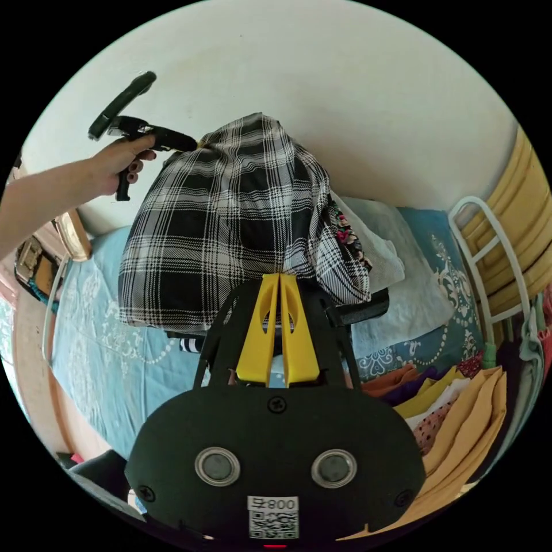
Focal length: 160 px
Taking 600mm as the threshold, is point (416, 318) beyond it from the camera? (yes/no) no
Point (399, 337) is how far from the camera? 336mm
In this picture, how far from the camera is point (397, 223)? 478mm
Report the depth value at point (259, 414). 42mm
